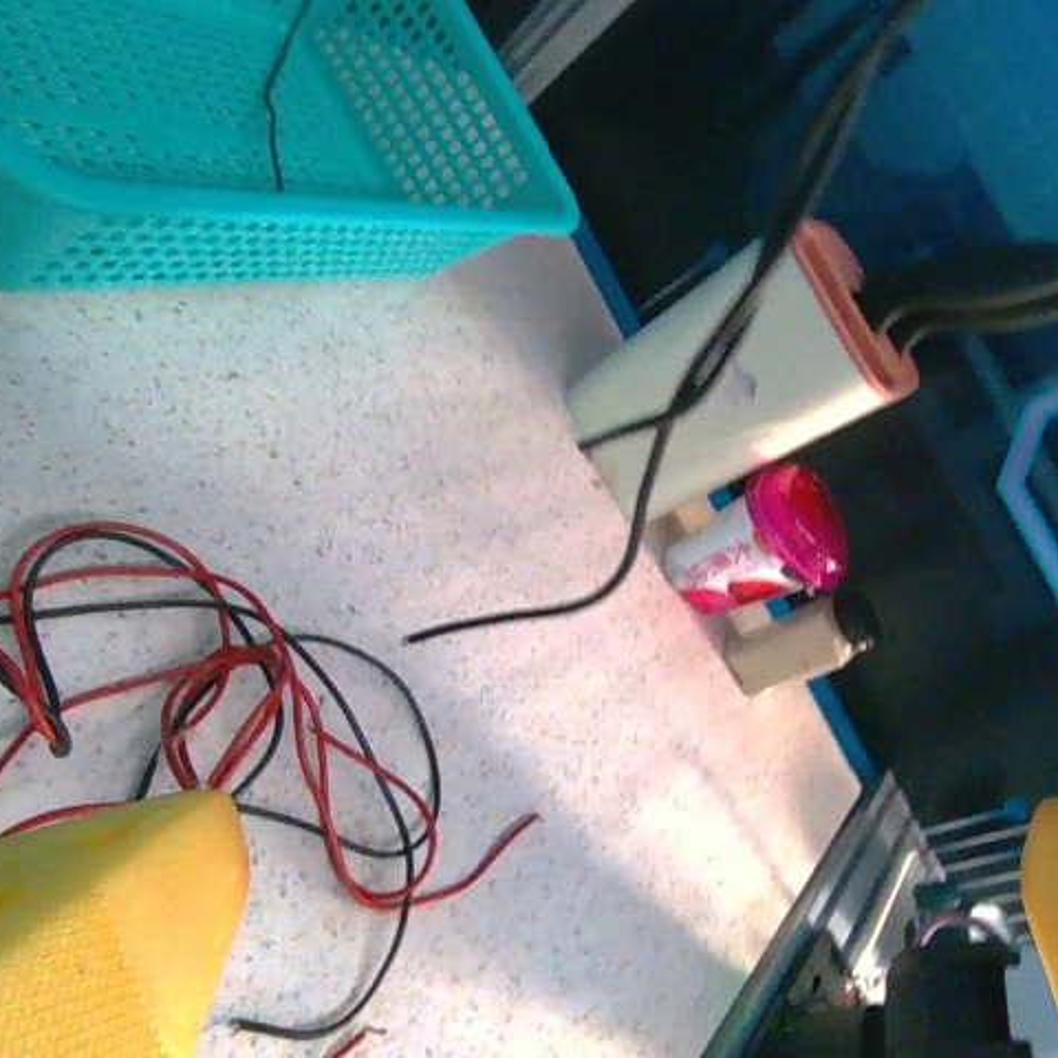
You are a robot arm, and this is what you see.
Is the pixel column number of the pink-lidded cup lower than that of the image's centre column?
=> No.
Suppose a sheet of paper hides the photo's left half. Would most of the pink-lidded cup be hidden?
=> No.
